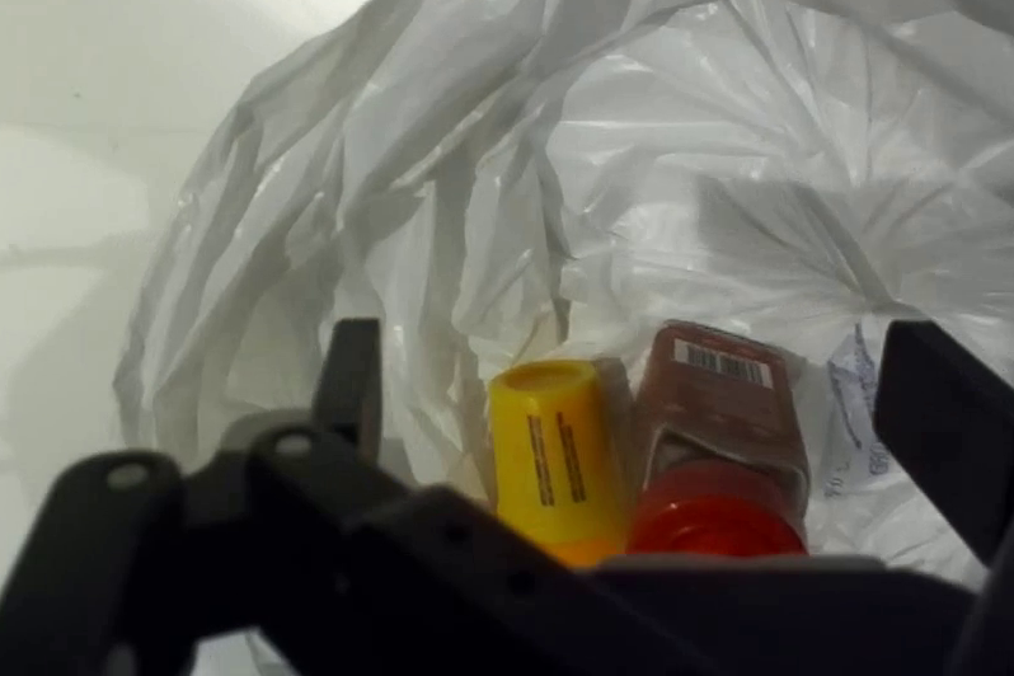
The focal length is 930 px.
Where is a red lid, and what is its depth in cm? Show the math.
Pixel: (716, 508)
Edge pixels: (637, 504), (791, 510)
Size in the image = √((791 − 637)² + (510 − 504)²) = 154 px
Actual size ≈ 3.6 cm
Depth = focal length × actual size ÷ size in the image = 930 × 3.6 ÷ 154 = 21.7 cm
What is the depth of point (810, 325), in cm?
30.1
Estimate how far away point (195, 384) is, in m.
0.296
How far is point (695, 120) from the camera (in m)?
0.294
